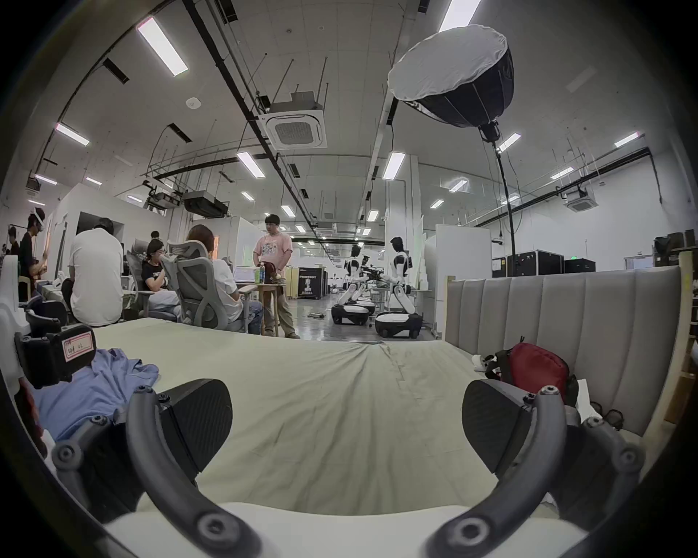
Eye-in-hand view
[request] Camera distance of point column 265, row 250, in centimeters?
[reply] 269.3 cm.
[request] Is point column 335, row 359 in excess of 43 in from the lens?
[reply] Nope.
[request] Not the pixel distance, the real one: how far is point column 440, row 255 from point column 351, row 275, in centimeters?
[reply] 170.8 cm.
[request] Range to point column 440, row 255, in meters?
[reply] 3.026 m.
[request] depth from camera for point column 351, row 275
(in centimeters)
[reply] 399.3 cm.
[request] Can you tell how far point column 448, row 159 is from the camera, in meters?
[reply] 5.388 m.
